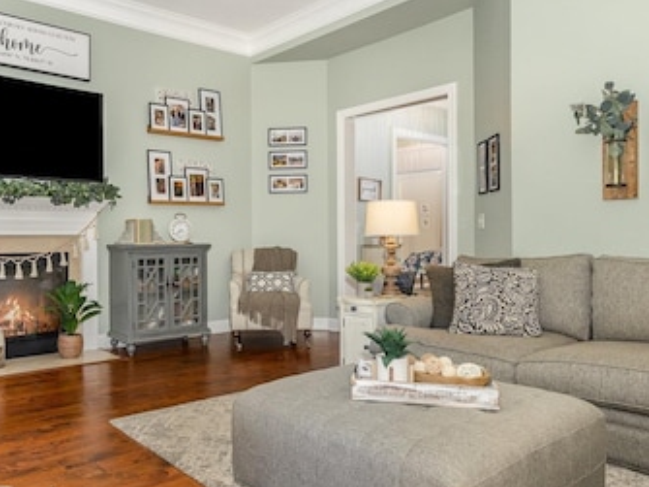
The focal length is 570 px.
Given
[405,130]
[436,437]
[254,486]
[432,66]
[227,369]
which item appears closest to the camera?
[436,437]

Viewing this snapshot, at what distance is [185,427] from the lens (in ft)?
9.42

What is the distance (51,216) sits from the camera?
14.1 feet

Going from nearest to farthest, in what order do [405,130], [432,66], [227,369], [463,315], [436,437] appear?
1. [436,437]
2. [463,315]
3. [227,369]
4. [432,66]
5. [405,130]

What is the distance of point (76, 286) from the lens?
4.34m

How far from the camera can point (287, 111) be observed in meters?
6.07

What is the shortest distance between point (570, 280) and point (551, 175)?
0.86 m

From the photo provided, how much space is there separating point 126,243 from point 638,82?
3.75 metres

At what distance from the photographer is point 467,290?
3.44m

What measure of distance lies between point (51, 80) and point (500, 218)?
3.69 m

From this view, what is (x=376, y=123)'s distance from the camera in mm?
6961

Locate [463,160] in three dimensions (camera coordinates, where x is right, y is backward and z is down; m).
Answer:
(1.12, -5.04, -0.70)

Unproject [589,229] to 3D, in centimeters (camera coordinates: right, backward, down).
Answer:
(157, -383, -8)

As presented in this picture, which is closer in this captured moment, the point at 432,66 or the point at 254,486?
the point at 254,486

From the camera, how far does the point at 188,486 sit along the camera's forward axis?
223cm

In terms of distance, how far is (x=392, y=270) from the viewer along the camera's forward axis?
4.27 meters

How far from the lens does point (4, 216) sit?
3998 mm

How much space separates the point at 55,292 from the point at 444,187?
17.9 feet

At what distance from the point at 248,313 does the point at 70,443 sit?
102 inches

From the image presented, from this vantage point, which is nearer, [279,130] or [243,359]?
[243,359]

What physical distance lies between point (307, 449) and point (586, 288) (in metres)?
2.11

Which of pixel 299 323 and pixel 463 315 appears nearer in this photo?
pixel 463 315

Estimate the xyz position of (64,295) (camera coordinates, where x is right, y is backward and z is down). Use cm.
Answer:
(-208, -427, 42)
